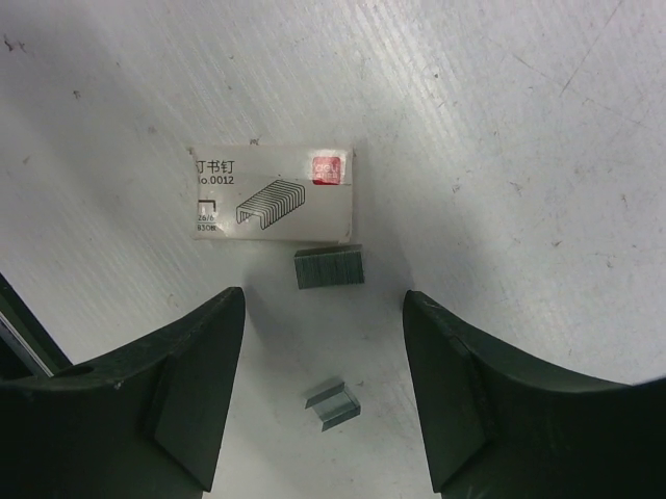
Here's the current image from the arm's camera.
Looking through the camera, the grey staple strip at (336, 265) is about 14 centimetres away.
